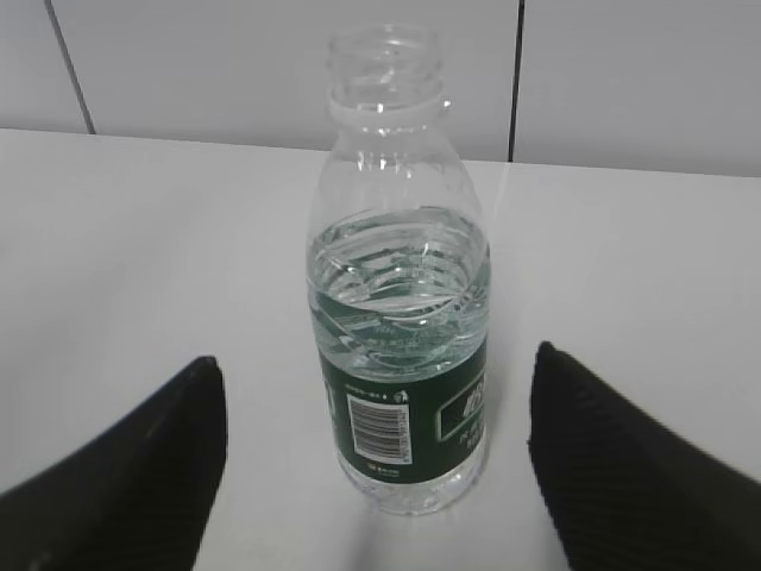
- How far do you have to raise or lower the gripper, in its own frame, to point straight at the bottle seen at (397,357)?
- 2.7 centimetres down
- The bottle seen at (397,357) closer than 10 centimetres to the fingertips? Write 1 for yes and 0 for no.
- 1
